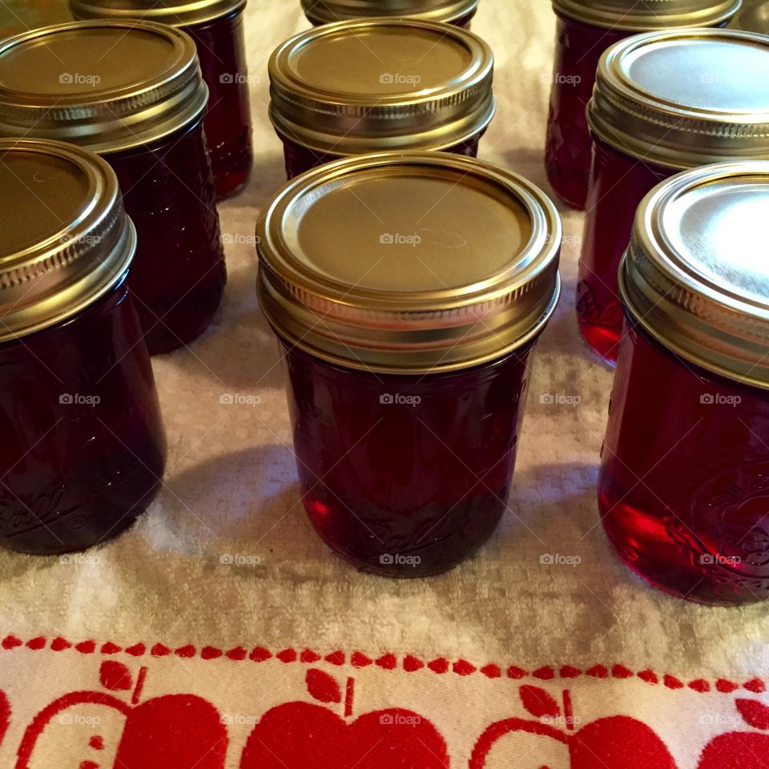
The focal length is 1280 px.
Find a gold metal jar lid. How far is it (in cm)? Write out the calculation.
Position in the image: (408, 263)
Edges: (261, 263), (557, 260)
Apparent size = √((557 − 261)² + (263 − 260)²) = 296 px
Actual size ≈ 7.2 cm
Depth = focal length × actual size ÷ apparent size = 1280 × 7.2 ÷ 296 = 31.1 cm
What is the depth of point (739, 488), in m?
0.32
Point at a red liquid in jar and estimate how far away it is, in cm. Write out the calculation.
Position in the image: (406, 458)
Edges: (298, 465), (514, 451)
Apparent size = √((514 − 298)² + (465 − 451)²) = 216 px
Actual size ≈ 5.6 cm
Depth = focal length × actual size ÷ apparent size = 1280 × 5.6 ÷ 216 = 33.2 cm
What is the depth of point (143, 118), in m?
0.38
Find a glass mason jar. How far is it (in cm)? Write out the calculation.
Position in the image: (408, 347)
Edges: (401, 574), (411, 155)
Apparent size = √((411 − 401)² + (574 − 155)²) = 419 px
Actual size ≈ 10.6 cm
Depth = focal length × actual size ÷ apparent size = 1280 × 10.6 ÷ 419 = 32.4 cm
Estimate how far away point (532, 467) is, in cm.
39.0
